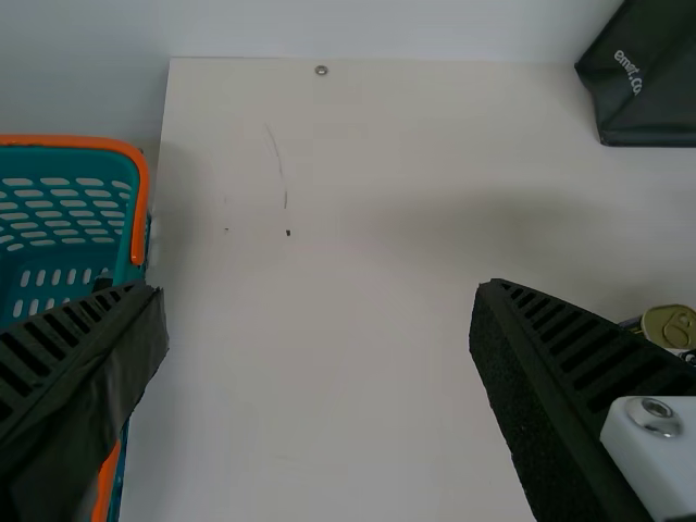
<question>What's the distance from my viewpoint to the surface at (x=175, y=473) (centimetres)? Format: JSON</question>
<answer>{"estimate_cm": 32.1}</answer>
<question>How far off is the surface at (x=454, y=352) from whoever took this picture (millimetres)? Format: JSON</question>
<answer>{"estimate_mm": 375}</answer>
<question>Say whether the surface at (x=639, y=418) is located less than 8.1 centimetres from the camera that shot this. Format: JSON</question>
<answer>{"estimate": true}</answer>
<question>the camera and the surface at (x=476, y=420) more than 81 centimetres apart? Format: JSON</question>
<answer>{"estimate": false}</answer>
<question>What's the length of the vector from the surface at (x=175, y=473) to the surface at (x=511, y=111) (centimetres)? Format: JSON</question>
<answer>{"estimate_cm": 49.2}</answer>
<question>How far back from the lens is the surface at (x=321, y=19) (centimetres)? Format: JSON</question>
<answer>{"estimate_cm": 44.9}</answer>
